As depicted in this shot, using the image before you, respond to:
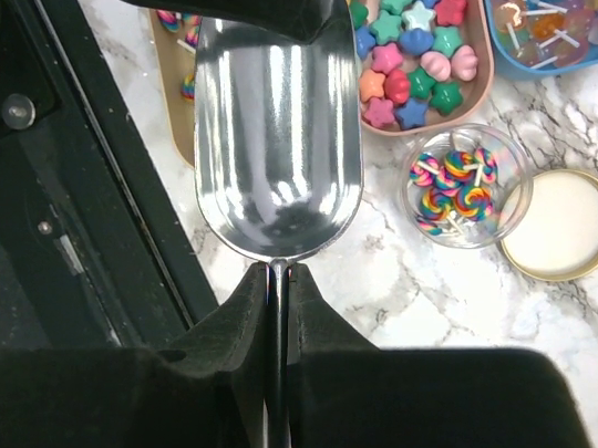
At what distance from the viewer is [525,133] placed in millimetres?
328

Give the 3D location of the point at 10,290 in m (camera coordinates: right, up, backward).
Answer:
(-0.264, -0.061, -0.394)

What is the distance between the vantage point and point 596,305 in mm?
340

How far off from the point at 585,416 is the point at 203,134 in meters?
0.385

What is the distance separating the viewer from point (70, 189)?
37.6cm

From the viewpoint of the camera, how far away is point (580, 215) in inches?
13.00

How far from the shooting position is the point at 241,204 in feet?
0.483

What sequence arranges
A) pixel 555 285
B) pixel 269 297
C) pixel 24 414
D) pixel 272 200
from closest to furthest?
pixel 24 414, pixel 269 297, pixel 272 200, pixel 555 285

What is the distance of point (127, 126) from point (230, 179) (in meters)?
0.258

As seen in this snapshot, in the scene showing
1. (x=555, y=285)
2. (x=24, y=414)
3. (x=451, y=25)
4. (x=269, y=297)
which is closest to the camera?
(x=24, y=414)

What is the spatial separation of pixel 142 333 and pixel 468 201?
297mm

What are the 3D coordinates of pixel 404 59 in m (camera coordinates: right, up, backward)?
(0.079, 0.123, -0.321)

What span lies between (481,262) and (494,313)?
44 millimetres

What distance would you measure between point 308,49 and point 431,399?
0.488 ft

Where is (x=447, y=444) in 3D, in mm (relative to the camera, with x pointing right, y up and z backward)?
(10, -15, -31)

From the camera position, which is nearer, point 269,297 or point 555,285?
point 269,297

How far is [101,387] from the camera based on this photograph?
1.30 inches

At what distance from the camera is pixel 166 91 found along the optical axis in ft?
1.033

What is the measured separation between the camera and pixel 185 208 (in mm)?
367

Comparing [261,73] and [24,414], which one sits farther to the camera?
[261,73]

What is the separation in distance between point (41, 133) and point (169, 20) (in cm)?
15.4

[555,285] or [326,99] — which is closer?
[326,99]

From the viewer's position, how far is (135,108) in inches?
14.16
